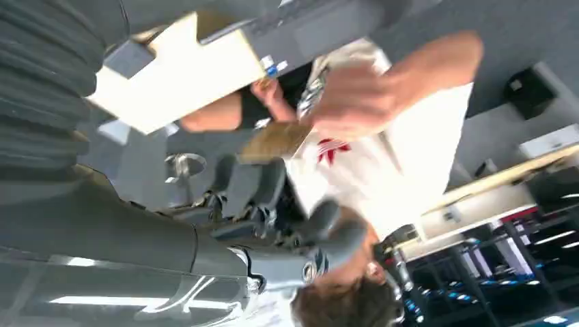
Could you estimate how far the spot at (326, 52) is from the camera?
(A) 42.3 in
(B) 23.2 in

B

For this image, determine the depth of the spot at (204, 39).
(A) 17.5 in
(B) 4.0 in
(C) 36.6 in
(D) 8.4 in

D

